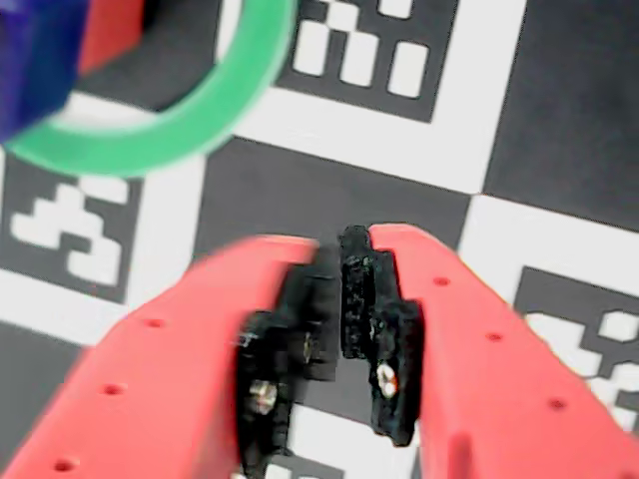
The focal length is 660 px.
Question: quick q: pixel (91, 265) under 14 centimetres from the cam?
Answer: No.

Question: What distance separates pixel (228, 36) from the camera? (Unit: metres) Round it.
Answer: 0.18 metres.

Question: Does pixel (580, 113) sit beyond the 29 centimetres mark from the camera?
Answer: No.

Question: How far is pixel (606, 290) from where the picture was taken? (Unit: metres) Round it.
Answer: 0.16 metres.

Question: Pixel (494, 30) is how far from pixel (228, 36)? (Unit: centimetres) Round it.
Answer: 7 centimetres.

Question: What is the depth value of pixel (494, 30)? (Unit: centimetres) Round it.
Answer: 16 centimetres.

